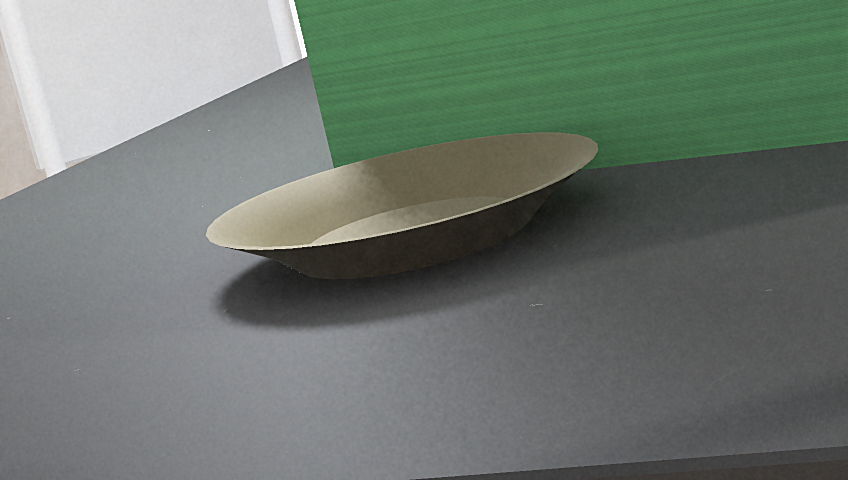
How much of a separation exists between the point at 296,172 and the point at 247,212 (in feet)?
0.58

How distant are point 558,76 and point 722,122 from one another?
0.07 meters

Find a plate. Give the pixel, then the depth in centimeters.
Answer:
(405, 203), 57.0 centimeters

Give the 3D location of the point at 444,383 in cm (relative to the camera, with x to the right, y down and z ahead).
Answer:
(0.5, 3.7, 36.8)

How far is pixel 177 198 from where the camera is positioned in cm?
73.0

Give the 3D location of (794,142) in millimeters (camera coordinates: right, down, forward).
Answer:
(141, -37, 539)

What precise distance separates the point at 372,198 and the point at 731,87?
148 mm

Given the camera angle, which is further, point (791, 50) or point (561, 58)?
point (561, 58)

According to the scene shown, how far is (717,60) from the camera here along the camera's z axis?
0.54 meters

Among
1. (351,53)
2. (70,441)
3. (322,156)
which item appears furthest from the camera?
(322,156)

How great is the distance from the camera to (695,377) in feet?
1.09

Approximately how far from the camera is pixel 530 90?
22.91 inches

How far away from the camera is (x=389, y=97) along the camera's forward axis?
2.010 feet

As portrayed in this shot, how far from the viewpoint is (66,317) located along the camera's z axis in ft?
1.74

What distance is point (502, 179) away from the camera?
21.92 inches

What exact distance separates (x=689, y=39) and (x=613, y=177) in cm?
6.1

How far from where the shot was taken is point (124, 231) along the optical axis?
2.208 ft
